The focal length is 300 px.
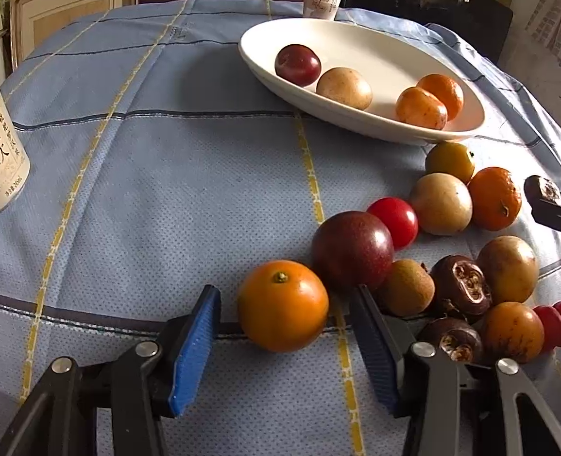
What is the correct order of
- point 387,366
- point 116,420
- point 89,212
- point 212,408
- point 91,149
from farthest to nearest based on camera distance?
point 91,149, point 89,212, point 212,408, point 387,366, point 116,420

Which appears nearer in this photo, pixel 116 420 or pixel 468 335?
pixel 116 420

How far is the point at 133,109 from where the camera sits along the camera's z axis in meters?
0.215

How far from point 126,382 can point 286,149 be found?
0.178m

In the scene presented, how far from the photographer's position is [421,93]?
0.654 ft

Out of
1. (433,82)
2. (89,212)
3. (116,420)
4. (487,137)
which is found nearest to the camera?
(116,420)

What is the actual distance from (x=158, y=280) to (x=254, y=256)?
51 millimetres

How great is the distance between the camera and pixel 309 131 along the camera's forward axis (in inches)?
8.66

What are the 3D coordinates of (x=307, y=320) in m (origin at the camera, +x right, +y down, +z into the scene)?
(0.009, 0.033, 0.101)

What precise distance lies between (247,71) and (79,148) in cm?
17.7

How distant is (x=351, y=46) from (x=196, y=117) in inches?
9.65

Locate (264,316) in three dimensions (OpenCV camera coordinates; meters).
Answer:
(-0.005, 0.031, 0.102)

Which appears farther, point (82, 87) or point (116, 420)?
point (82, 87)

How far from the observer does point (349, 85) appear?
20.5 cm

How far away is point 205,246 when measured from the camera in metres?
0.154

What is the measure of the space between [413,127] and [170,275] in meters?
0.173

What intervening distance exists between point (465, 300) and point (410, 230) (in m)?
0.048

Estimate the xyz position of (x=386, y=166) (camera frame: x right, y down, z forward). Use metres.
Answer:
(0.079, -0.045, 0.209)

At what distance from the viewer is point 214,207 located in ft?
0.554

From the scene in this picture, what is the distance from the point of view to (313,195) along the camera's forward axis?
183 millimetres

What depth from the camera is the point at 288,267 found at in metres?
0.109

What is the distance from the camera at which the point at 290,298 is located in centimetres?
10.1

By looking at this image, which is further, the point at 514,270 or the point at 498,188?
the point at 498,188
